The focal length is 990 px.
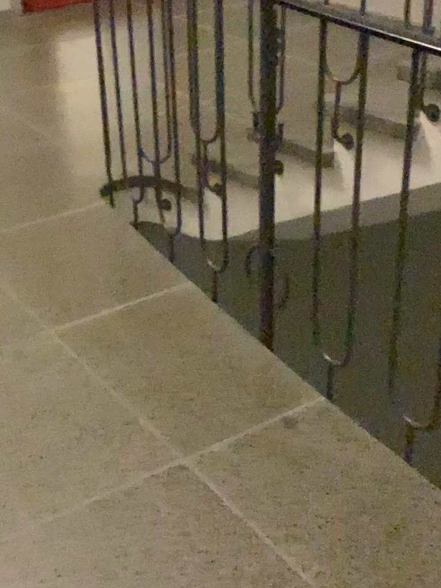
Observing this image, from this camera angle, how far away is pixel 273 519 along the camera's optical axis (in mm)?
2044

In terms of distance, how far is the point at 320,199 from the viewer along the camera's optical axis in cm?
266

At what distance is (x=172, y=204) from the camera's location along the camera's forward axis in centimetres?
337

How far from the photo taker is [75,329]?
2710 mm

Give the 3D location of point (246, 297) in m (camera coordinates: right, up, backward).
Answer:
(0.07, -0.01, -2.82)

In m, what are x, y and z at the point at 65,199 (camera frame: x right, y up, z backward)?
(-0.55, 0.33, -3.46)

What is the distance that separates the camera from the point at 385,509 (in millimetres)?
2054

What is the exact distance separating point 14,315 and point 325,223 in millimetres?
920

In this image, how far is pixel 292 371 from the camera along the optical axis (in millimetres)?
2443

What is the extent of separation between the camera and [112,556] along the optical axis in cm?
195

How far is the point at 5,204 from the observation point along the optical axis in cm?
344

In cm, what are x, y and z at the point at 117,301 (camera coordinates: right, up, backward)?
(-30, -2, -283)

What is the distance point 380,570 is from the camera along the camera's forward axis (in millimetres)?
1917
